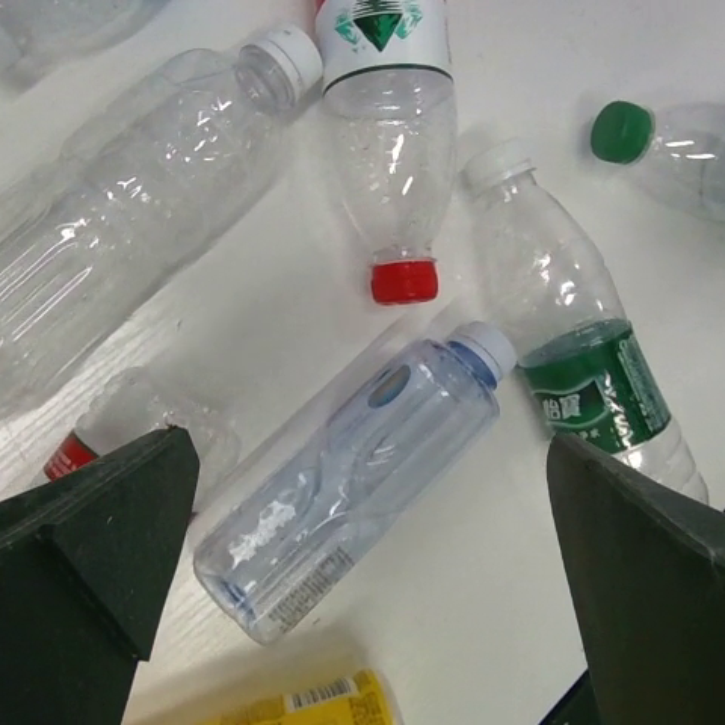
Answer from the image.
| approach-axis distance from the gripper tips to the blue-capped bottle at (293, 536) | 44 mm |
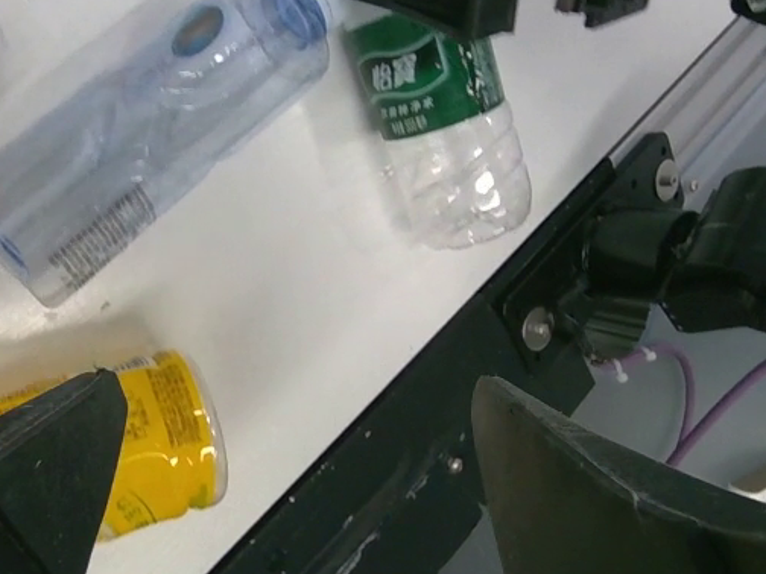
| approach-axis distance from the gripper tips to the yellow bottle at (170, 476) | 24 mm |
